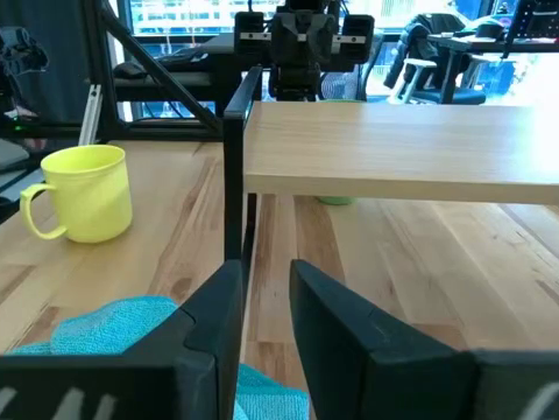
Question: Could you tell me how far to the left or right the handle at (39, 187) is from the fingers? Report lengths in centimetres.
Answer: Lining my fingers up with the handle at (39, 187) takes a sideways move of 20.3 centimeters to the left.

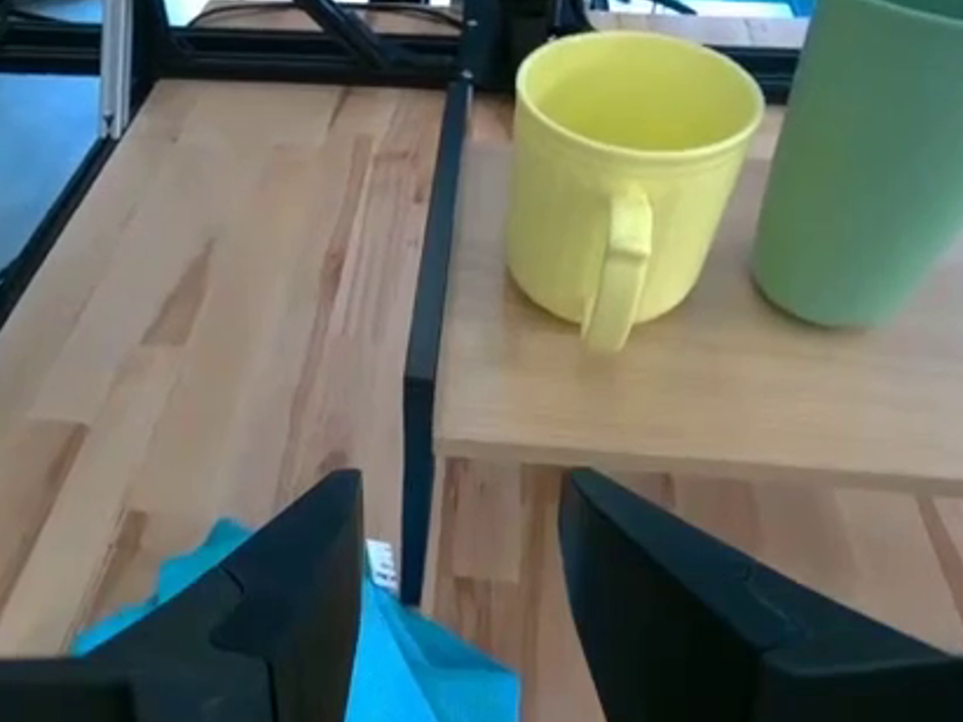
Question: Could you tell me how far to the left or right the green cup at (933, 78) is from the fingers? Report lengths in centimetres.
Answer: Lining my fingers up with the green cup at (933, 78) takes a sideways move of 15.3 centimeters to the right.

